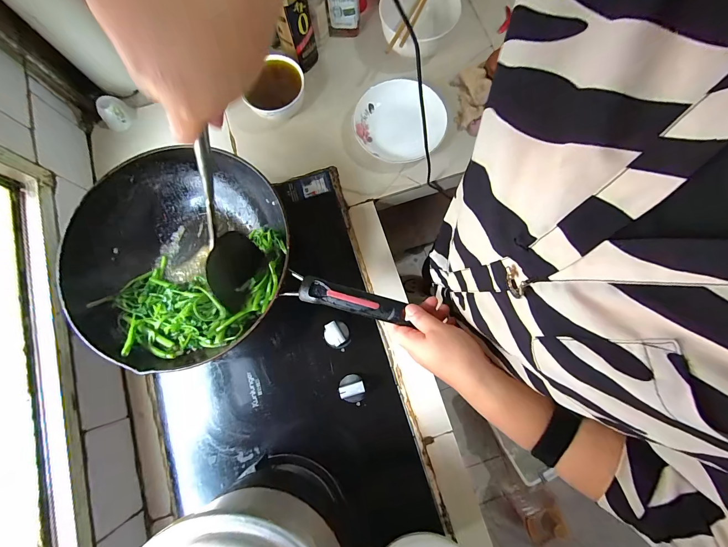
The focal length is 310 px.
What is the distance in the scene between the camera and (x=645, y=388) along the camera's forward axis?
160mm

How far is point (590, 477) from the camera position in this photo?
269 millimetres

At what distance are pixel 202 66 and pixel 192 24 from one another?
20 millimetres

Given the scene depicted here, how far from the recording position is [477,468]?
1154 mm

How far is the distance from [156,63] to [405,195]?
51.7 cm

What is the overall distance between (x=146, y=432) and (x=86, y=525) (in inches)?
5.57

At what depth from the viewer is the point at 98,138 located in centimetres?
63.2

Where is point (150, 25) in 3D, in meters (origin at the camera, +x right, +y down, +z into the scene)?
(-0.100, -0.116, 0.144)

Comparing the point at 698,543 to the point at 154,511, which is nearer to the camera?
the point at 698,543

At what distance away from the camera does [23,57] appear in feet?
1.670

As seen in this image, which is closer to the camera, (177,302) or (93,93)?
(177,302)

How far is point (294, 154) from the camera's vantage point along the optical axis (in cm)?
61.0

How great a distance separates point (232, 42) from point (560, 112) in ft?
0.601

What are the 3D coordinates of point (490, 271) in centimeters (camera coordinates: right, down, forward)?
(11.3, -0.2, 27.6)

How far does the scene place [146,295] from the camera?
0.479m

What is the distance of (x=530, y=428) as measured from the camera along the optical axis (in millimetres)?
281

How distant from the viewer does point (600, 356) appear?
0.179m

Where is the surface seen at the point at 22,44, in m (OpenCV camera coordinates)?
(-0.555, -0.373, 0.501)

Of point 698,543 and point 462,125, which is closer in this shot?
point 698,543

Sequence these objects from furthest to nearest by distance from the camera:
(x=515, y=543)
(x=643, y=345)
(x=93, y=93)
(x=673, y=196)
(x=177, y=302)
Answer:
(x=515, y=543)
(x=93, y=93)
(x=177, y=302)
(x=643, y=345)
(x=673, y=196)

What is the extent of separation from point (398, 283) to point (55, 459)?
55.9 centimetres

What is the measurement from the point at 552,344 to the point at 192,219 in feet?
1.809

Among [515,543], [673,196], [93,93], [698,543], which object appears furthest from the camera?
[515,543]
